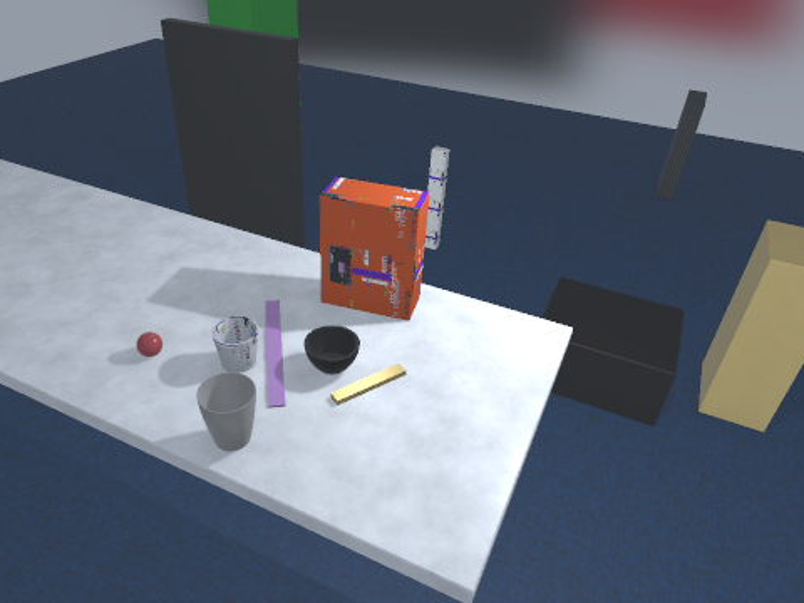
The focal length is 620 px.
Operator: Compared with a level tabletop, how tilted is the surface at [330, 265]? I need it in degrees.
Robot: 90
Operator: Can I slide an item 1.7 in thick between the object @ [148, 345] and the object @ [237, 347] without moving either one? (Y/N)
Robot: Y
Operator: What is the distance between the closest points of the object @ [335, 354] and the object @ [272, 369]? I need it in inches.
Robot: 1.7
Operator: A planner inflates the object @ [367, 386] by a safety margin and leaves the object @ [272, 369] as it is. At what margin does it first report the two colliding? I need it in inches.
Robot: 2.7
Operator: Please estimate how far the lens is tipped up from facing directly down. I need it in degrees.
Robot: 55
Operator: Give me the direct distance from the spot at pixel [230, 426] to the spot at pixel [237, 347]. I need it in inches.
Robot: 6.4
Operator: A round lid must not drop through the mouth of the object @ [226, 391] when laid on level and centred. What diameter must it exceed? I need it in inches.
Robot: 2.9
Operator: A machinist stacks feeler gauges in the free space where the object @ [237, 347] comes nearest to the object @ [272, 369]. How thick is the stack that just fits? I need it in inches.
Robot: 0.6
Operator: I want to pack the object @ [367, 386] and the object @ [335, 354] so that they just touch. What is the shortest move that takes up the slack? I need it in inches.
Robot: 1.0
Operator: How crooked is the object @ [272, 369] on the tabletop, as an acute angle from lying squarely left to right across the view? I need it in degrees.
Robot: 79
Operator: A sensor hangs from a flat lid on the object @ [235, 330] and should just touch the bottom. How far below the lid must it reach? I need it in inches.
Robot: 2.4
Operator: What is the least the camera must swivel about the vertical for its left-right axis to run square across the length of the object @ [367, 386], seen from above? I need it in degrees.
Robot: 51
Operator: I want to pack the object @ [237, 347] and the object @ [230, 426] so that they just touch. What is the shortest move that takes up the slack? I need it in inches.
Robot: 3.5
